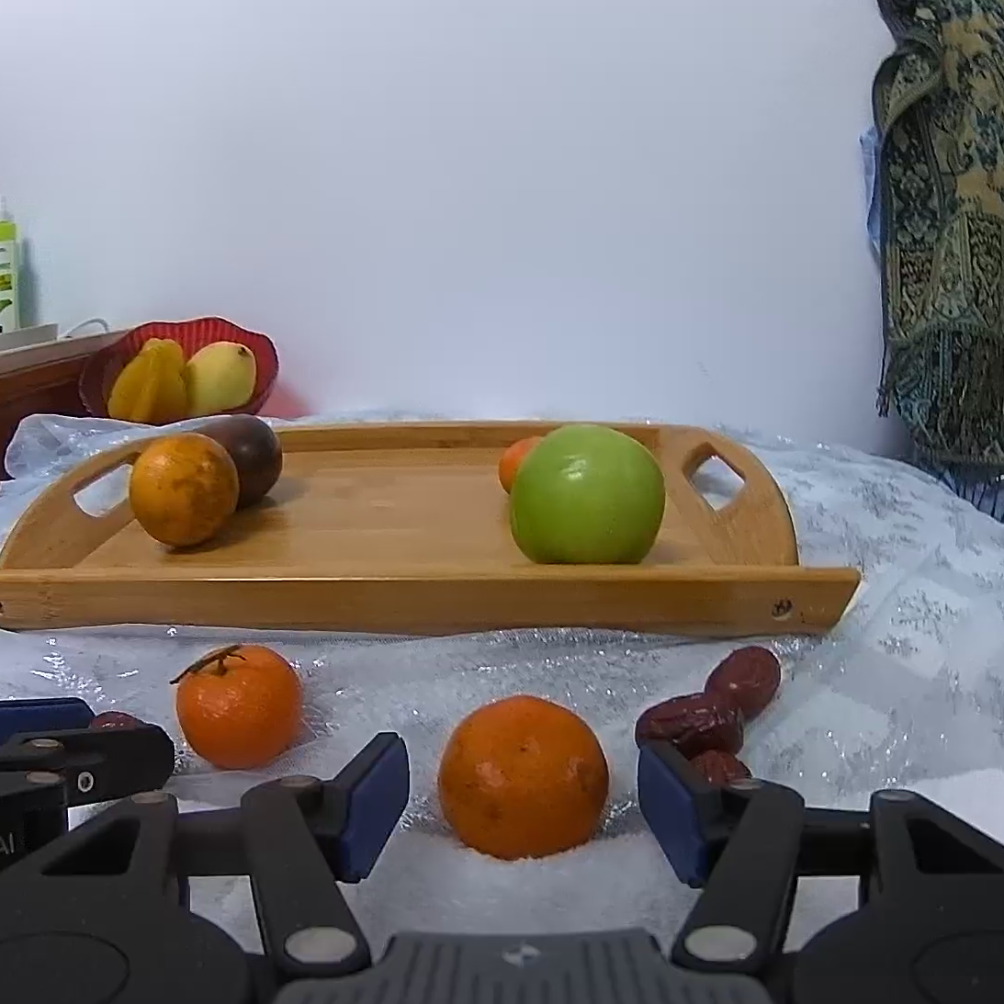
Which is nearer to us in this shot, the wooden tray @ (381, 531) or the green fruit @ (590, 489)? green fruit
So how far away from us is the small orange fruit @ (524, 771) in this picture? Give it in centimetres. 15.1
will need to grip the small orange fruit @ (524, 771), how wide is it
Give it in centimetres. 4.0
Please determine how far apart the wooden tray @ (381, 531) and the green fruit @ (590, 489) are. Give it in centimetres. 12.3
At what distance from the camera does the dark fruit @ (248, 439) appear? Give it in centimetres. 33.6
